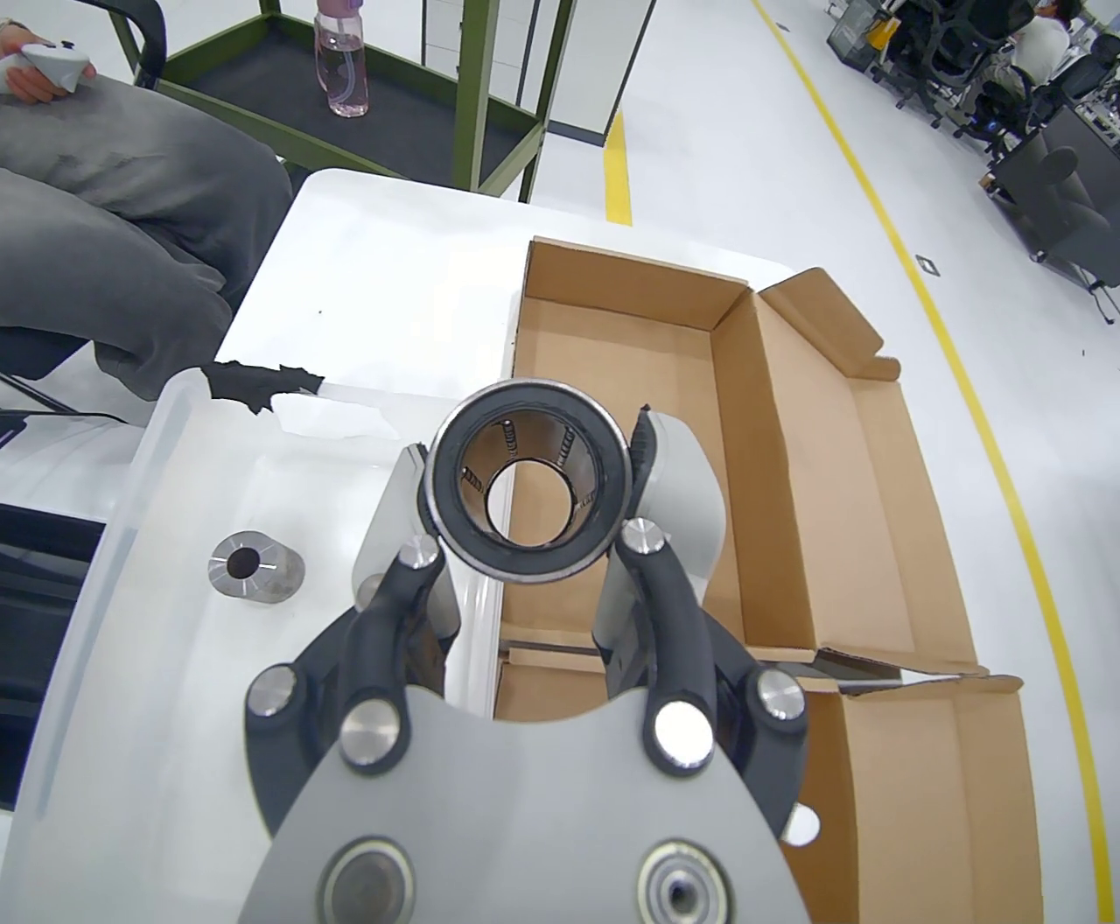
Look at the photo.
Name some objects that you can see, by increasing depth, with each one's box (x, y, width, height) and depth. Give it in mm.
- white plastic bin: [0, 370, 500, 554]; 214 mm
- brown cardboard box: [496, 241, 545, 683]; 316 mm
- pink water bottle: [315, 0, 53, 118]; 708 mm
- green utility cart: [80, 0, 495, 202]; 752 mm
- white cabinet: [422, 0, 232, 145]; 1335 mm

